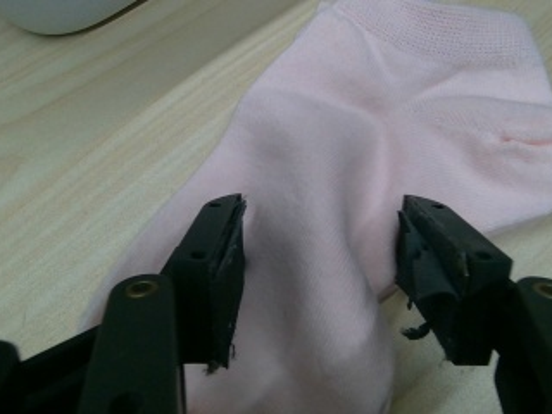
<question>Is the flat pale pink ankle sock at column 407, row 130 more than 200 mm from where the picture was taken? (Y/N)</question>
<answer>N</answer>
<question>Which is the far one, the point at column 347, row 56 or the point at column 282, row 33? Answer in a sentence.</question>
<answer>It would be the point at column 282, row 33.</answer>
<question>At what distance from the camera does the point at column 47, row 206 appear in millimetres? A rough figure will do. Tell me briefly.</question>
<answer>About 125 mm from the camera.</answer>
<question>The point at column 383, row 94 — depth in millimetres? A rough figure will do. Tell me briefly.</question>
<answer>114 mm.</answer>
